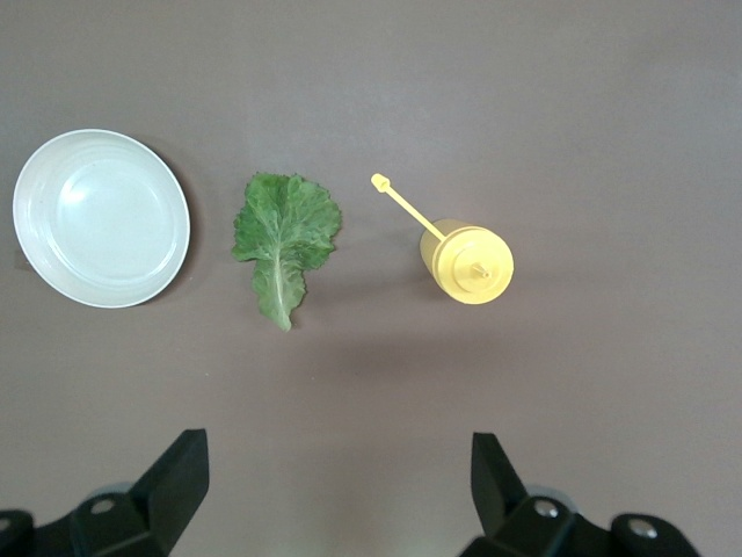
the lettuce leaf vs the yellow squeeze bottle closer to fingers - the yellow squeeze bottle
